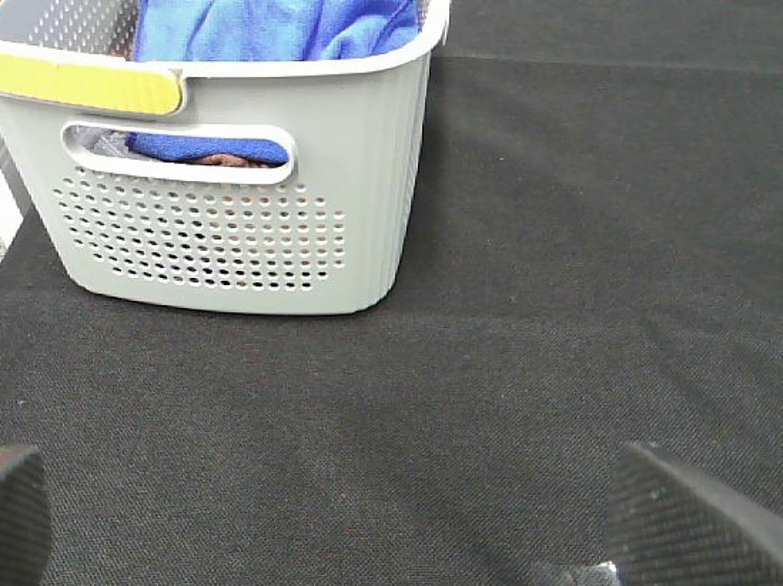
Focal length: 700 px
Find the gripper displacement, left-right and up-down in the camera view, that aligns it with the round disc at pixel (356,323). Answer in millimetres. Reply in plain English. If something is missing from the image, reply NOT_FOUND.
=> NOT_FOUND
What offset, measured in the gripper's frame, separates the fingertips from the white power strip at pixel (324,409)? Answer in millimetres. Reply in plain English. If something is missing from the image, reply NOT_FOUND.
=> NOT_FOUND
